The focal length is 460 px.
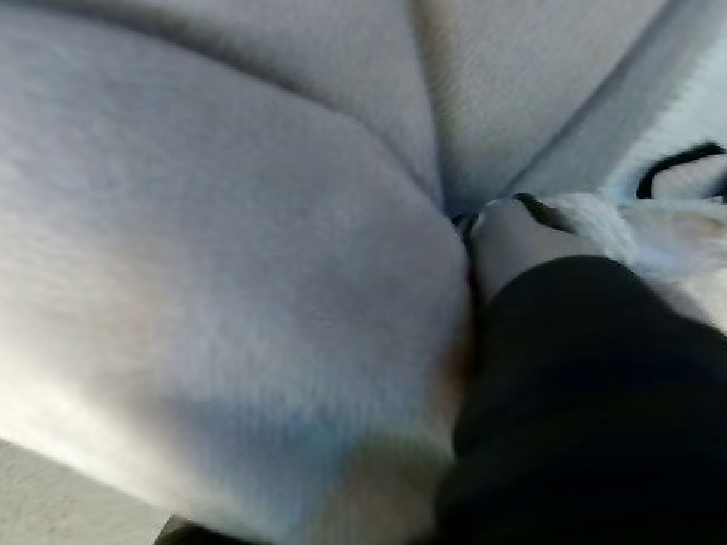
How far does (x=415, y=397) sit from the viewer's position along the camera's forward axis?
6.1cm

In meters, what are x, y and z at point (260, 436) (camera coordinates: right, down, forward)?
(-0.014, 0.022, 0.060)

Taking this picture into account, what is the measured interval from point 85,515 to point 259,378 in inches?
15.45

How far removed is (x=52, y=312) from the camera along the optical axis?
0.189 ft

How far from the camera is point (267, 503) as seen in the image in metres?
0.061

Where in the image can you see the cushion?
[155, 221]

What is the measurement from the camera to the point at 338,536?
6.0cm

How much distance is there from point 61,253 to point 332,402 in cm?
3.9

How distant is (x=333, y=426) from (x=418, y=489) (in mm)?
14

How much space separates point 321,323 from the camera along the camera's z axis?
63mm

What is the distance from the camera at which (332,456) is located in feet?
0.199

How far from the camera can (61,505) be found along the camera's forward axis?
0.341 meters

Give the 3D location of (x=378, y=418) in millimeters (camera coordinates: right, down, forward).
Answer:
(2, 20, 61)

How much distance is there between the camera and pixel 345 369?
0.061m
